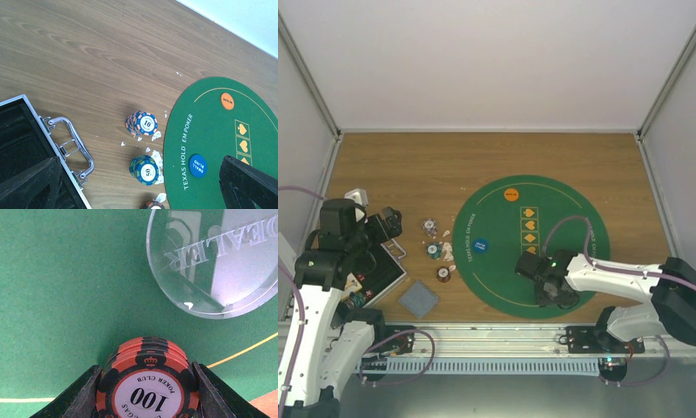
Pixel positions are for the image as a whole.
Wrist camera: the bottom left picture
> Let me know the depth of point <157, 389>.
7.7 cm.
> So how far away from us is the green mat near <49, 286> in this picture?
8.0 cm.
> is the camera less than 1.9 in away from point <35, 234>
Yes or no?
No.
